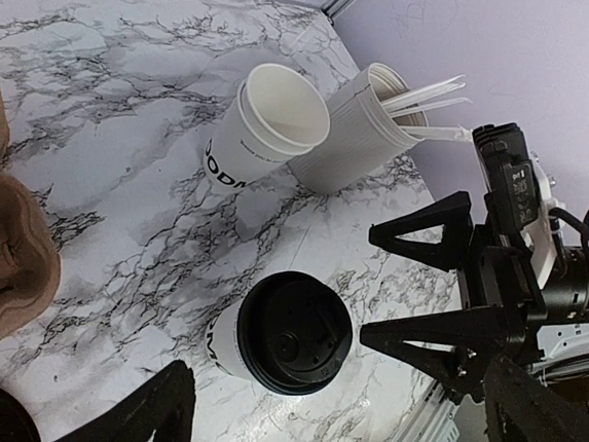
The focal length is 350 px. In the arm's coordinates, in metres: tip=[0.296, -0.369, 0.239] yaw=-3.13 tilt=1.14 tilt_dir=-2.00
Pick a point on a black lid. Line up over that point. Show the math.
Black lid: at (293, 319)
Where the gripper would land: (155, 371)
Gap right in the picture ≈ 0.057 m
Gap up in the picture ≈ 0.043 m
Picture right, in the arm's axes = (cos(yaw), sin(yaw)) = (cos(-3.13), sin(-3.13)) = (-1.000, -0.012)
Picture up, in the arm's axes = (-sin(yaw), cos(yaw)) = (0.012, -1.000)
Move = gap right × picture right + gap up × picture up = 0.057 × (-1.000, -0.012) + 0.043 × (0.012, -1.000) = (-0.056, -0.044) m
Goal = tip + move = (0.296, -0.369) + (-0.056, -0.044) = (0.240, -0.413) m
Distance to move = √((-0.056)² + (-0.044)²) = 0.071 m
Lined up before the move (within 0.02 m)? 0.071 ≥ 0.02, so no
